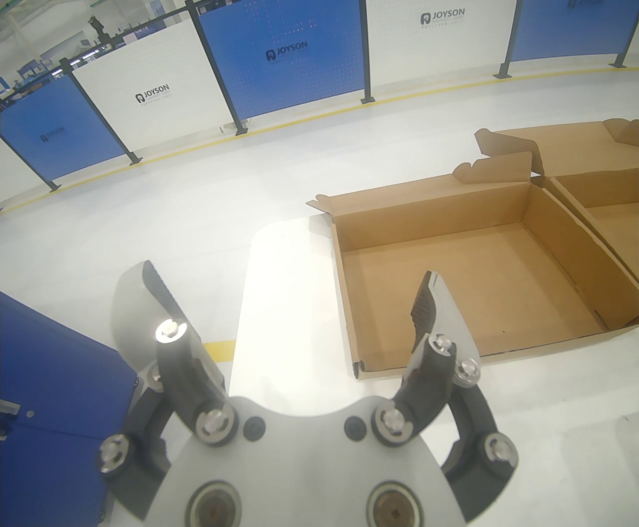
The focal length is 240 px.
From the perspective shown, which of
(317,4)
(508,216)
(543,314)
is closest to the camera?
(543,314)

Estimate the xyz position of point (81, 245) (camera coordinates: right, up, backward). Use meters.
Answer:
(-2.031, 0.162, -2.032)

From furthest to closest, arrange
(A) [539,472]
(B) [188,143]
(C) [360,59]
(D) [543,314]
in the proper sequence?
1. (B) [188,143]
2. (C) [360,59]
3. (D) [543,314]
4. (A) [539,472]

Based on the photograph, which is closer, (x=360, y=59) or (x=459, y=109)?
(x=459, y=109)

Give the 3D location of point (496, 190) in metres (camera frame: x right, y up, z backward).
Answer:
(0.286, 0.112, -0.351)

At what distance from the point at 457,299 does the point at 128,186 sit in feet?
10.80

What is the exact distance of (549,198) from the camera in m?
0.32

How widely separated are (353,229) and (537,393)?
30.4 cm

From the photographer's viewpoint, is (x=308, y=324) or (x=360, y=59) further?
(x=360, y=59)

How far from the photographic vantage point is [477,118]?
76.88 inches

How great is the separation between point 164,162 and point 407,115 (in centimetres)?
269.2

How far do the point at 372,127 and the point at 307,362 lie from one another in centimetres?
244.6

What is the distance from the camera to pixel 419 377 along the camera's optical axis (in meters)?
0.07

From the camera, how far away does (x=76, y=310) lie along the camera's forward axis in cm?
153.3

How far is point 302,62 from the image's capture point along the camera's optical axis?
7.715 ft

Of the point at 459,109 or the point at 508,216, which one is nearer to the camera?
the point at 508,216

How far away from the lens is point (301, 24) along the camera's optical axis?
2.10 m

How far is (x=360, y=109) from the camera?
253.7 cm

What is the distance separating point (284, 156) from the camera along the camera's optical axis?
2.20 metres

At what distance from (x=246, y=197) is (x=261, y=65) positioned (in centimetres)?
157.0

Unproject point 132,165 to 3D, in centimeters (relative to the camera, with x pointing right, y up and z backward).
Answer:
(-228.2, 127.1, -297.6)

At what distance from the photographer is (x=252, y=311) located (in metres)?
0.38

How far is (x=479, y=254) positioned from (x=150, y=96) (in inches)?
137.79
